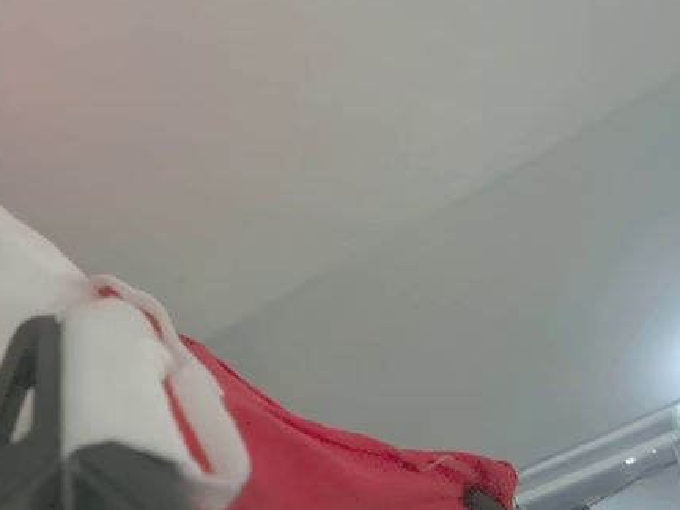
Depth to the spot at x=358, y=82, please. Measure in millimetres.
about 542 mm
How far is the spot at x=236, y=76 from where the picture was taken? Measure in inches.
about 19.7 in
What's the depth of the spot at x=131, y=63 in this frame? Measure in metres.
about 0.459 m
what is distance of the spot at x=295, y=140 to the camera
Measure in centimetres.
about 55.7 cm
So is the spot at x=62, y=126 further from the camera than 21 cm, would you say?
yes
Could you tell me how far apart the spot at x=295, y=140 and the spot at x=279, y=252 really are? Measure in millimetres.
about 108 mm
